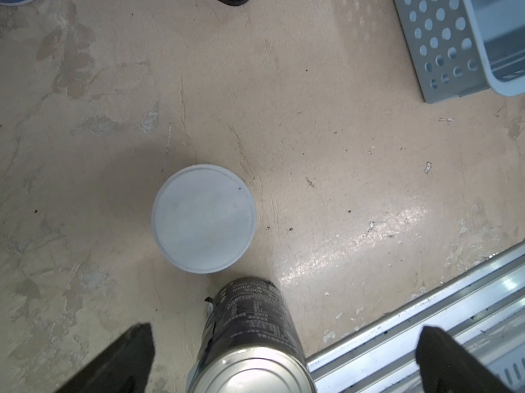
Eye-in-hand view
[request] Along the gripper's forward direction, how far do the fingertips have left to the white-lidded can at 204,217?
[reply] About 3.4 in, forward only.
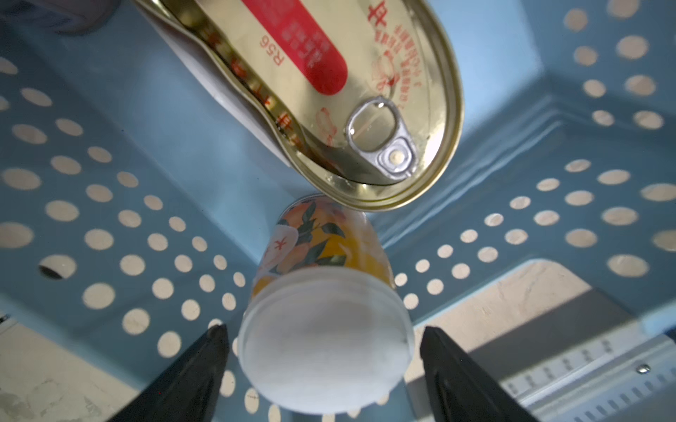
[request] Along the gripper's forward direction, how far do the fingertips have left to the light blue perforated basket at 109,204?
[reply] About 0.9 in, forward only.
